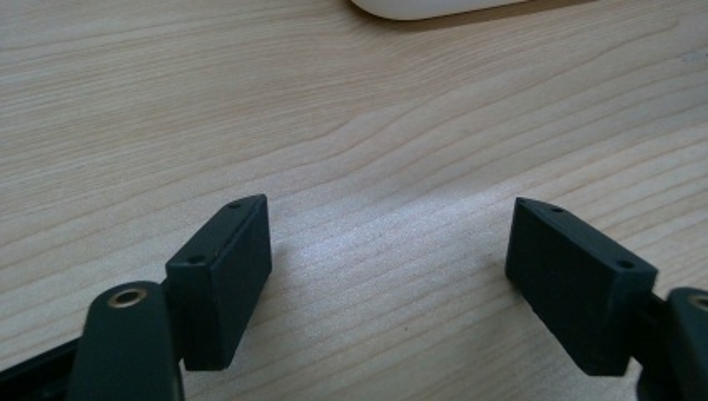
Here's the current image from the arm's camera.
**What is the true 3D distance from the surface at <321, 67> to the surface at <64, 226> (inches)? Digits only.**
4.2

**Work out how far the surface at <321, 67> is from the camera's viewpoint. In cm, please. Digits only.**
14.7

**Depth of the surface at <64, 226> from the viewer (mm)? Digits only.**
114

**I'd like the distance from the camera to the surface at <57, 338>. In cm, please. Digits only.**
9.8

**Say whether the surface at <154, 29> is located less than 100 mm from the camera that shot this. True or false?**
false

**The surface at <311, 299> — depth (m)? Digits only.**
0.104

